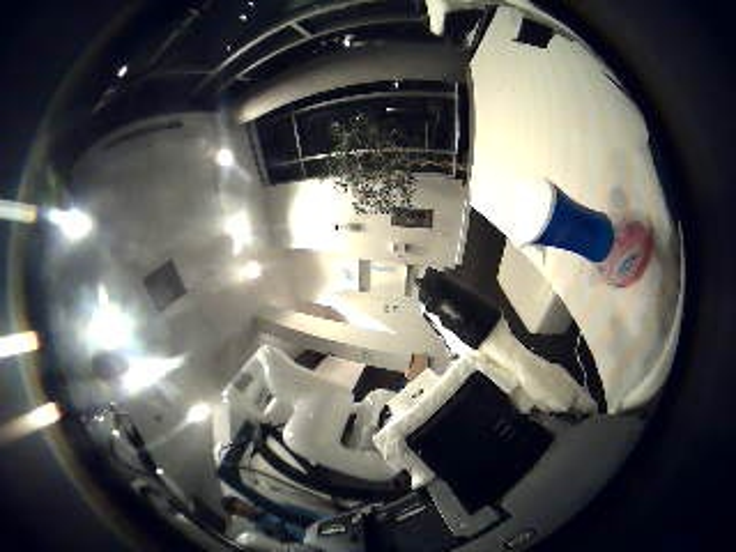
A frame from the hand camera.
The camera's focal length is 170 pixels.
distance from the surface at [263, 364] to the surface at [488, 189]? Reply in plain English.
They're about 1.06 m apart.

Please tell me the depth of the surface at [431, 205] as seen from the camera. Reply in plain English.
Around 2.78 m.

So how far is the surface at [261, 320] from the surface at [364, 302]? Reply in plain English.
roughly 2.36 m

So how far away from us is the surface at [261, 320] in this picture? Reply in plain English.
The surface at [261, 320] sits about 3.43 m away.

